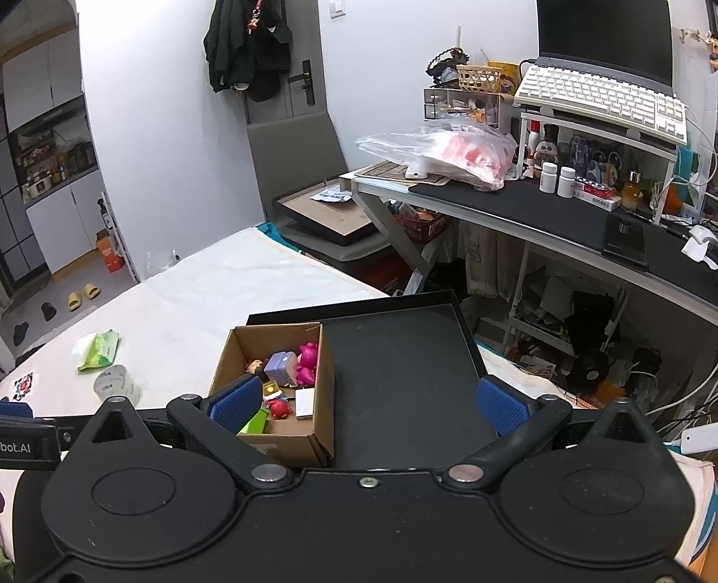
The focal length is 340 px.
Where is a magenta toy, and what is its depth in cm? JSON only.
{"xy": [308, 359], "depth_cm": 47.8}
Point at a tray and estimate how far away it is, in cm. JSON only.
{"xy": [409, 367], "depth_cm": 52.8}
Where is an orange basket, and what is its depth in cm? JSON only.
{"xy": [422, 231], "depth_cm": 86.0}
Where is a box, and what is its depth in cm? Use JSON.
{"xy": [292, 442], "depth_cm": 35.1}
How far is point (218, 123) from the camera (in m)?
1.54
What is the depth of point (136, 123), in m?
1.21
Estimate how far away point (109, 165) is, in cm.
120.8
